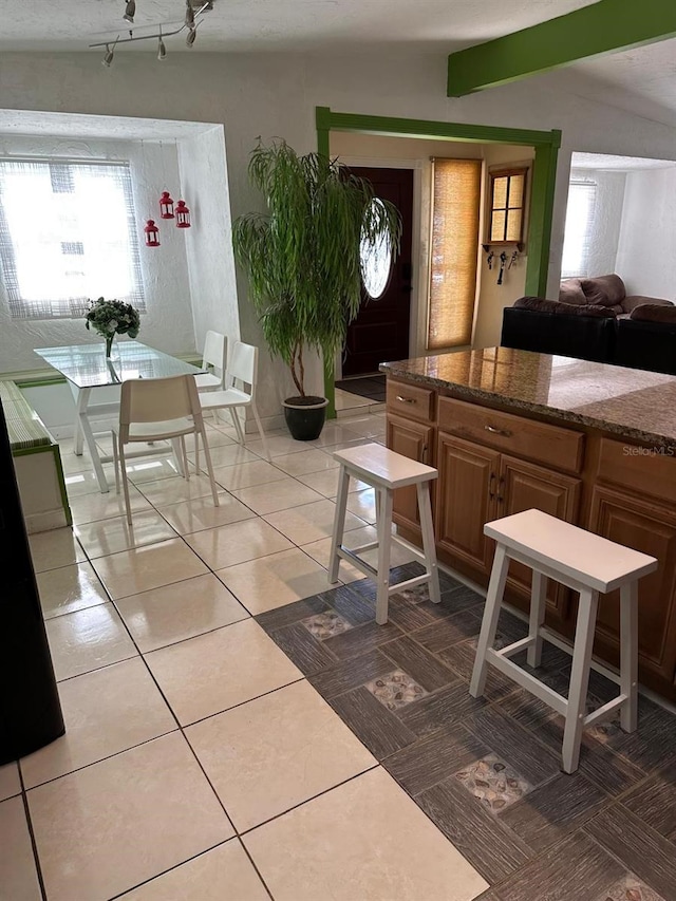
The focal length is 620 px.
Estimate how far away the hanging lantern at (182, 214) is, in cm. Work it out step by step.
Edges: (181, 199), (183, 228)
Physical span: about 23.8 cm
Span in the image = sqrt((183 - 181)^2 + (228 - 199)^2) = 29 px
Depth = focal length * physical span / span in the image = 620 * 23.8 / 29 = 508.8 cm
